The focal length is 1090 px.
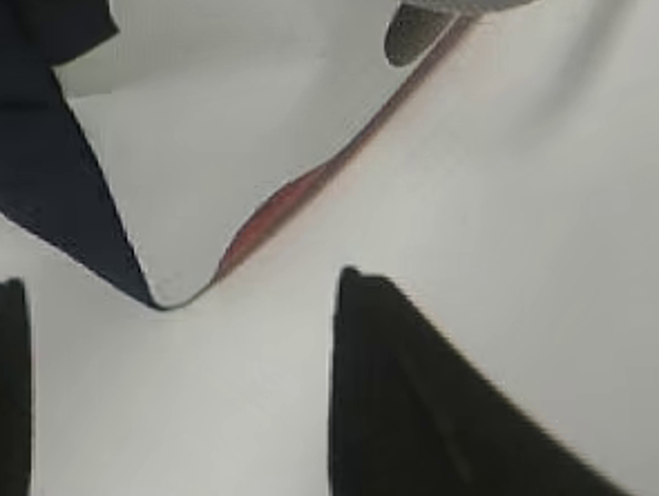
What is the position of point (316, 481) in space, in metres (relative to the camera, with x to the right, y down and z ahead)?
(-0.004, 0.064, 0.313)

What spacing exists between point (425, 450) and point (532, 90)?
0.291 m

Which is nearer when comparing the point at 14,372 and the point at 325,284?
the point at 14,372

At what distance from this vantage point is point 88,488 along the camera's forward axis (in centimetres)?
31.5

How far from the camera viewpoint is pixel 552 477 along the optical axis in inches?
3.36

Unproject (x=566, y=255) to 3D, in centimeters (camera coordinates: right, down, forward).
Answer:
(6.9, 0.2, 33.9)

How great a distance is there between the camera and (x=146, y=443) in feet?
1.048

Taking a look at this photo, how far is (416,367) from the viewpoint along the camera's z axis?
99 mm

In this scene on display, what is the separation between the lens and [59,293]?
34.1cm

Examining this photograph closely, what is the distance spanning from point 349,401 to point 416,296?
225 mm

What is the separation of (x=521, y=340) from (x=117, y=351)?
118mm

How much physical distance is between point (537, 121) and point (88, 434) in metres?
0.170

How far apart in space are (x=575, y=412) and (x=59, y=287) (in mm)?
156

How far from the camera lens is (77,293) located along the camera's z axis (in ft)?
1.119

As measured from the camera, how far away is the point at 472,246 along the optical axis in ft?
1.121

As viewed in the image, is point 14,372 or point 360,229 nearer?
point 14,372

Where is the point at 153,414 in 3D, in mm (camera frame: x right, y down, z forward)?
(-51, 48, 323)

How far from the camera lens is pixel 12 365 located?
0.104m

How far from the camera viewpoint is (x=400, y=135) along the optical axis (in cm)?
36.0

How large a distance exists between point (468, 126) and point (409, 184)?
0.029 metres
